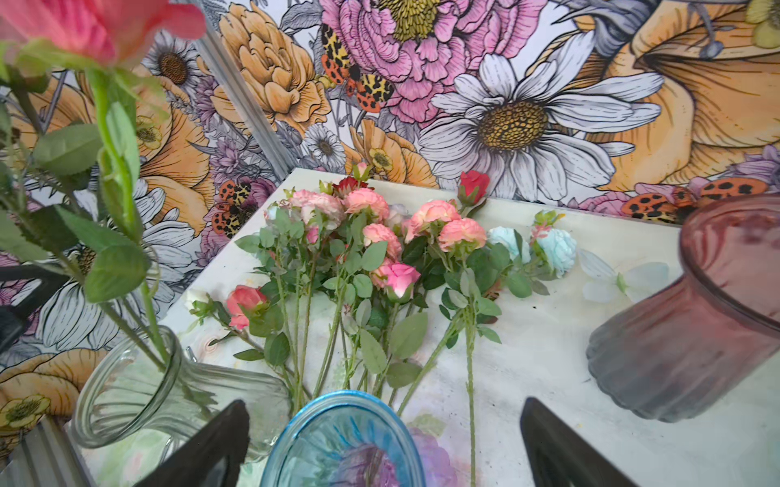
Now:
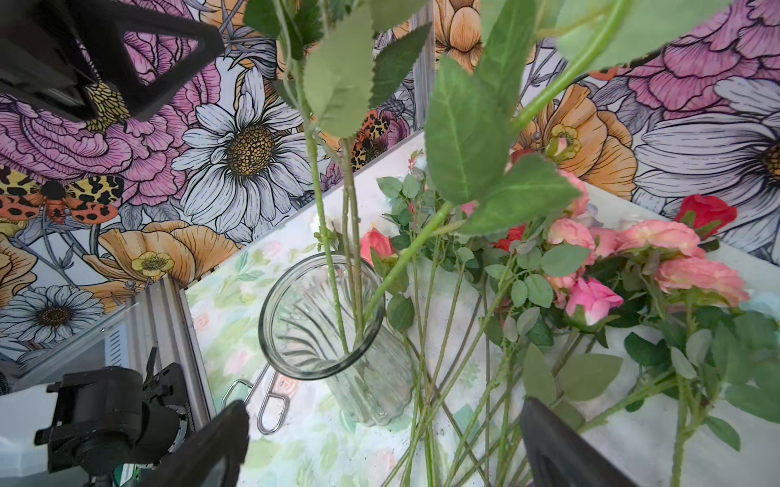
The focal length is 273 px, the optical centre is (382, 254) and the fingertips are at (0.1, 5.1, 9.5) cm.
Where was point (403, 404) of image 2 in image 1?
[283, 430]
